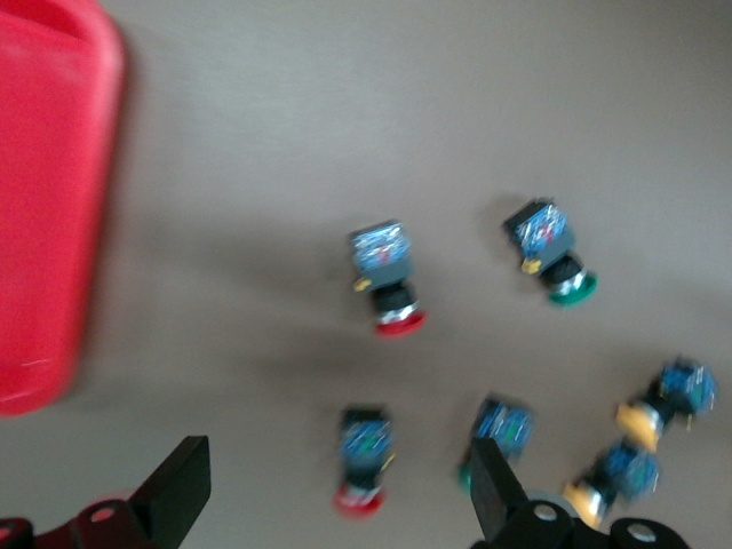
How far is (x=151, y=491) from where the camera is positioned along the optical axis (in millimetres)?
115

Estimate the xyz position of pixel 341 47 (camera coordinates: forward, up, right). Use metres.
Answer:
(0.287, 0.151, -0.018)

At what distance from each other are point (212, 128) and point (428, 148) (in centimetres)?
14.6

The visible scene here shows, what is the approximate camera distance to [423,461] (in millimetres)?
383

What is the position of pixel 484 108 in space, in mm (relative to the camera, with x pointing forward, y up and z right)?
(312, 121, 81)

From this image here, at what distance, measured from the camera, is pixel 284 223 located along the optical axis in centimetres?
31.0

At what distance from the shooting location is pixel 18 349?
11.96 inches

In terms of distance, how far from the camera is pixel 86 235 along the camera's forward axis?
28.8 centimetres

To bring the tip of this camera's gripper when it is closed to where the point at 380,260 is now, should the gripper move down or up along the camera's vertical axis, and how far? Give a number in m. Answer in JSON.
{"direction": "up", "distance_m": 0.076}

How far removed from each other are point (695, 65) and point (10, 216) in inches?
19.28

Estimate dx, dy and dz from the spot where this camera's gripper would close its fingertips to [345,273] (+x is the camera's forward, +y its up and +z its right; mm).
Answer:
(162, 66, -7)

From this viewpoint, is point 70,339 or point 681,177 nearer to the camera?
point 70,339

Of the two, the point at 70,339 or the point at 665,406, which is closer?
the point at 70,339

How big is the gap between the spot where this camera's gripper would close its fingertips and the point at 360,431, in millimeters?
190

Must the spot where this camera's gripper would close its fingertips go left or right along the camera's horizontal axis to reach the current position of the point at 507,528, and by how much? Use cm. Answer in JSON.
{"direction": "right", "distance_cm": 4.1}

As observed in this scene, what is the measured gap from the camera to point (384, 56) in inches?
11.53

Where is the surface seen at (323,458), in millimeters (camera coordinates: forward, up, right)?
(366, -148, -38)

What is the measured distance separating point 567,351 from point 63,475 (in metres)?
0.412

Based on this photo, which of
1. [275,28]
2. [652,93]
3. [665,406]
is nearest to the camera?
[275,28]

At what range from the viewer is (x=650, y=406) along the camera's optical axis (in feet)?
1.276

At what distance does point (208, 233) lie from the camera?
11.95 inches

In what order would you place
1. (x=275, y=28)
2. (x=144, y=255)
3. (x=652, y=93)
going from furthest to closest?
(x=652, y=93), (x=144, y=255), (x=275, y=28)

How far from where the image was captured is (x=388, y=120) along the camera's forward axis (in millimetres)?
304

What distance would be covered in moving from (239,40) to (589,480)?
1.520 ft

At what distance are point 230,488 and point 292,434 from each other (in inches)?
2.74

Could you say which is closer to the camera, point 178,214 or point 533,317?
point 178,214

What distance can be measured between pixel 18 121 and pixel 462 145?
284 mm
